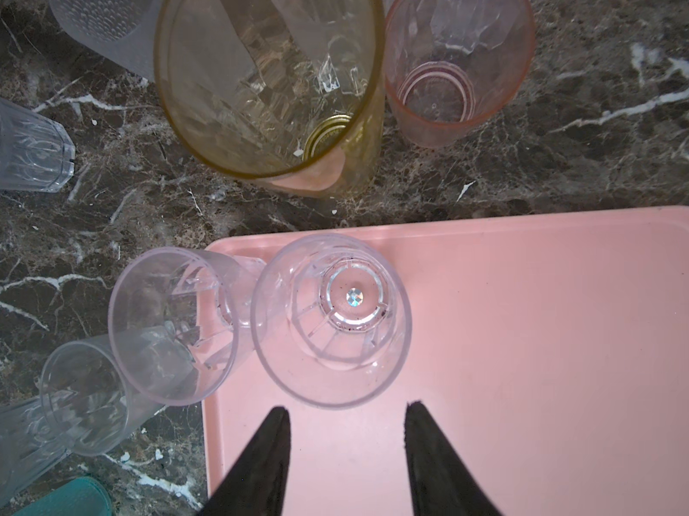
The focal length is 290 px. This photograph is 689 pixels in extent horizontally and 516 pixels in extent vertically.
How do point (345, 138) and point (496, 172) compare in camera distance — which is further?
point (496, 172)

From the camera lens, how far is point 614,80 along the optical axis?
0.20 metres

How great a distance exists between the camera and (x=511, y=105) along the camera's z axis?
0.21 m

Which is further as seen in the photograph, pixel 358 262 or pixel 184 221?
pixel 184 221

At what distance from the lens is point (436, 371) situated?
22.4 cm

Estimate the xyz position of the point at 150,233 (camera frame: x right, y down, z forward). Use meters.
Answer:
(-0.181, -0.022, 0.273)

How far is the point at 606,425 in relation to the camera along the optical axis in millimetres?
202

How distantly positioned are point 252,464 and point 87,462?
36.6cm

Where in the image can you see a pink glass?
[456,71]

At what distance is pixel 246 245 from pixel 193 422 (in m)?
0.17

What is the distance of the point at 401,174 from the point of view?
0.742 ft

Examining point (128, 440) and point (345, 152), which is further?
point (128, 440)

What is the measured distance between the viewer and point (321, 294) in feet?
0.78

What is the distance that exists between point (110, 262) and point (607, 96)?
16.96 inches

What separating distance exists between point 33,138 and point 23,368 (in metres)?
0.23

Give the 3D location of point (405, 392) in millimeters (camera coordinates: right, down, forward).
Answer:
(49, 100, 230)

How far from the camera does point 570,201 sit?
0.20 m

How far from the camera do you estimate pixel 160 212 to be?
0.885ft
